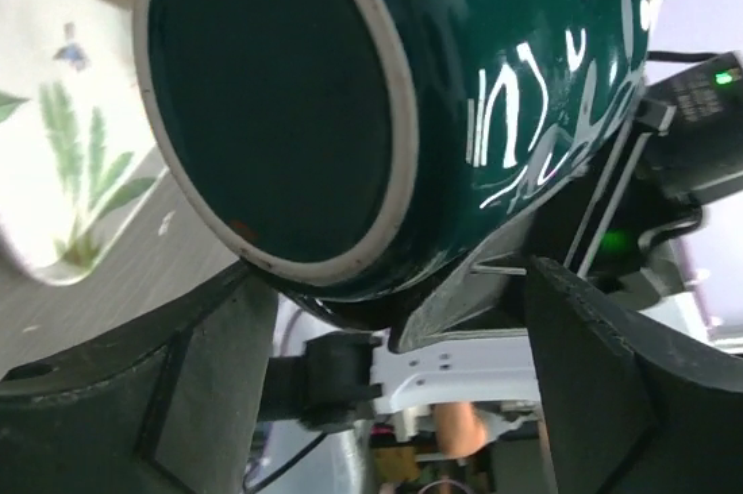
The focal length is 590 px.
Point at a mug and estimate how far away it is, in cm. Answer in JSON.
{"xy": [391, 29], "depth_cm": 7.8}
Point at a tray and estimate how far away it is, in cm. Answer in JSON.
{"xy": [2, 46], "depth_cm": 31.6}
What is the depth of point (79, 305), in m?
0.368
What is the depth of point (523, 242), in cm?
20.8
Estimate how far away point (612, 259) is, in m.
0.312
